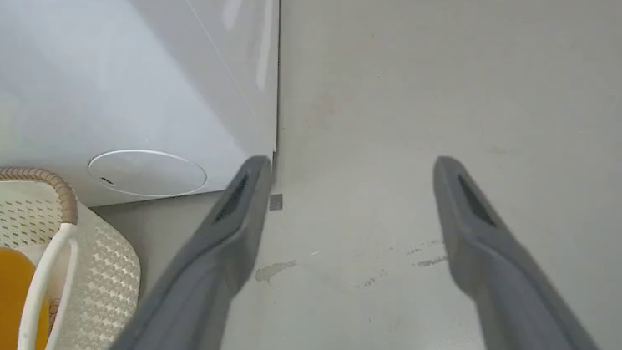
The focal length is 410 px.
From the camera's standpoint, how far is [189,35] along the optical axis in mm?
350

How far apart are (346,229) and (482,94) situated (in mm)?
254

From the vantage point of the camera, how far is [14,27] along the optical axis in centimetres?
28.7

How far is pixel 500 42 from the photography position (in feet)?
1.813

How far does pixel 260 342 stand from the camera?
44.8 centimetres

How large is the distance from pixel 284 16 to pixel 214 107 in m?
0.361

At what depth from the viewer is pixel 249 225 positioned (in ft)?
0.310

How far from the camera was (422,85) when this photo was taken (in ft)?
1.816

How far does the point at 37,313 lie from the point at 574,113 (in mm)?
592

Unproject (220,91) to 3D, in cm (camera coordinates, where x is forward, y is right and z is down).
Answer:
(39.9, -8.6, -8.1)

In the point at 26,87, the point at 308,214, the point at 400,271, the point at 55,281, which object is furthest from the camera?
the point at 308,214

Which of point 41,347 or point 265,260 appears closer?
point 41,347

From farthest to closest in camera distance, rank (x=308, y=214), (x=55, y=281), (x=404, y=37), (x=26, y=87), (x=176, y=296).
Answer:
(x=404, y=37), (x=308, y=214), (x=55, y=281), (x=26, y=87), (x=176, y=296)

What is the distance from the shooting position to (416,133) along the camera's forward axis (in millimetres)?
523

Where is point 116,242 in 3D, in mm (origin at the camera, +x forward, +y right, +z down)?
(470, -216, 74)

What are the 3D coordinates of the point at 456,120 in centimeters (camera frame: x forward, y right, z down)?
(51.8, 18.8, -7.2)

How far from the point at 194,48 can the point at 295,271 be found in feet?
0.868

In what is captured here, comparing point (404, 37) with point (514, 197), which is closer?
point (514, 197)

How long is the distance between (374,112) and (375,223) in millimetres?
160

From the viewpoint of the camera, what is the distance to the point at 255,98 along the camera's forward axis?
19.69 inches

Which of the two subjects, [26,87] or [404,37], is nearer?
[26,87]

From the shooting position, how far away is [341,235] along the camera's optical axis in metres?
0.486

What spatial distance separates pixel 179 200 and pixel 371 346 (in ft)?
1.004
